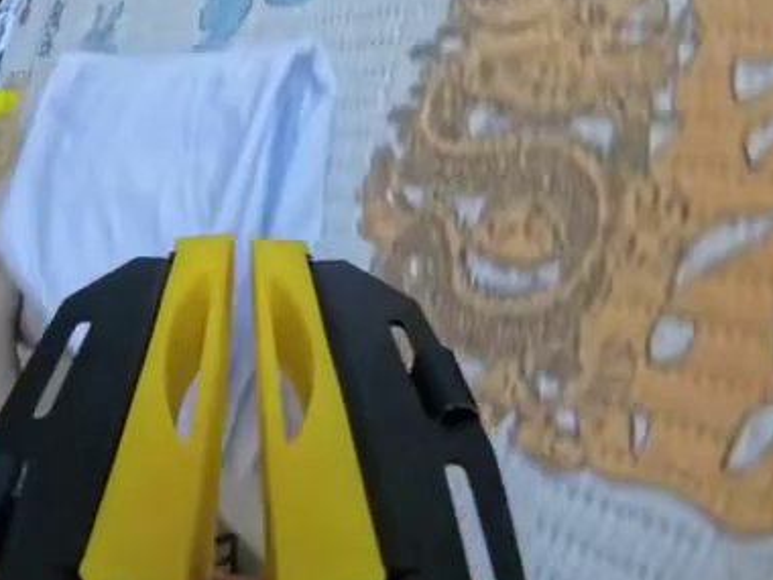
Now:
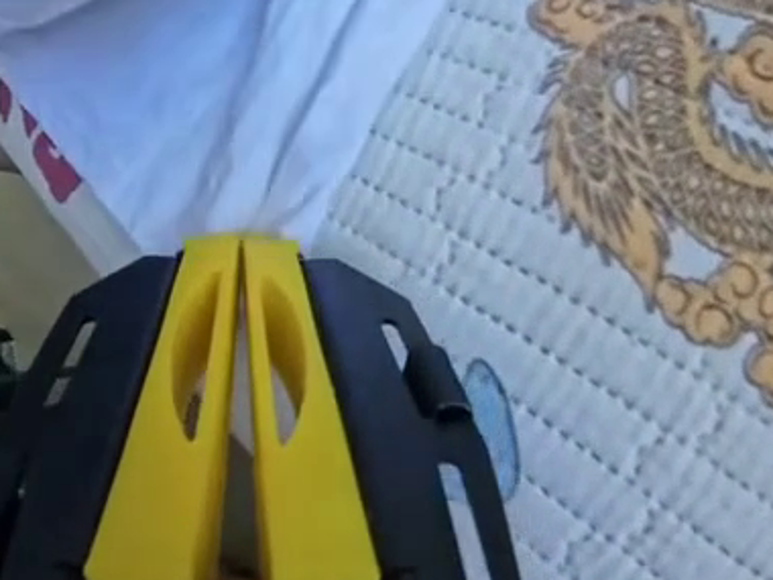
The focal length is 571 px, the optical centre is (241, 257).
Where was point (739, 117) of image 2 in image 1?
[486, 269]
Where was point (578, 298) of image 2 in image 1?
hidden
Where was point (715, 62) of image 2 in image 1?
[466, 235]
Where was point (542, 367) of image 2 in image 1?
hidden
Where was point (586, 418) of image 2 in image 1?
hidden
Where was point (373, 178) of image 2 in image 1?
hidden
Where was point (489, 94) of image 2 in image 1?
hidden
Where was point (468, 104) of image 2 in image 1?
hidden
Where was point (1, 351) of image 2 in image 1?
hidden
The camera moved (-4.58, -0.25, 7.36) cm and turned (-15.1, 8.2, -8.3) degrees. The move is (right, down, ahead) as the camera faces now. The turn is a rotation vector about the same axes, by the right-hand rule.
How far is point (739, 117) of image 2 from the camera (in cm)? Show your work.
Match in image 1: (486, 269)
Lens distortion: too large to triangulate
Depth ≈ 8.0 cm
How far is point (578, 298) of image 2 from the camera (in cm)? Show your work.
Match in image 1: hidden, so can't triangulate
Depth ≈ 9.9 cm
